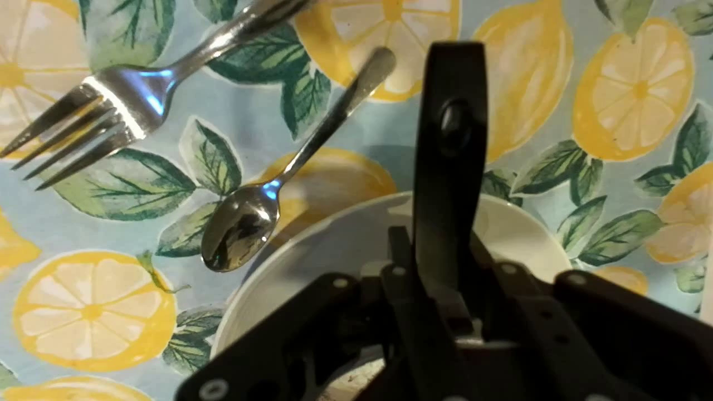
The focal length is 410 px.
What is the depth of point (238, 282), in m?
0.221
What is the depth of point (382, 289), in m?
0.123
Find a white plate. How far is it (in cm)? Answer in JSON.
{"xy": [340, 244], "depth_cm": 20.9}
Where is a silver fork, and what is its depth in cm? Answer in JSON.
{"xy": [115, 106], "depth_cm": 17.1}
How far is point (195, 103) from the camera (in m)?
0.178
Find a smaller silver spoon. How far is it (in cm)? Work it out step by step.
Position in the image: (241, 224)
Edges: (208, 267), (379, 47)
Apparent size = sqrt((379 - 208)^2 + (267 - 47)^2) = 279 px
Real size: about 13.4 cm
Distance from the camera = focal length * real size / apparent size = 410 * 13.4 / 279 = 19.7 cm
